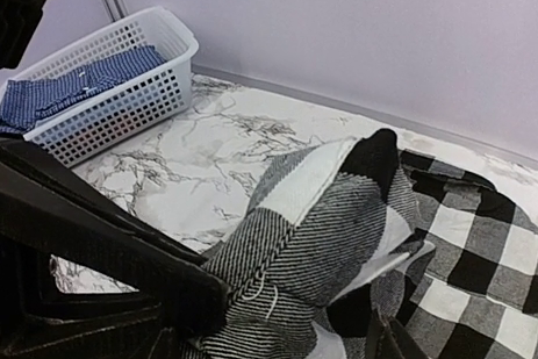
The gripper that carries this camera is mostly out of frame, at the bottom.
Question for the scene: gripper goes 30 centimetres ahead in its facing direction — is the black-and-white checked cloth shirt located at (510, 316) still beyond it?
no
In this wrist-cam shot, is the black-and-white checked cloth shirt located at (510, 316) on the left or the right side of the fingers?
right
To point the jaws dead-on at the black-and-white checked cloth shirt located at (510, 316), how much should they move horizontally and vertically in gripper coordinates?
right: 22.3 centimetres, then down: 17.6 centimetres
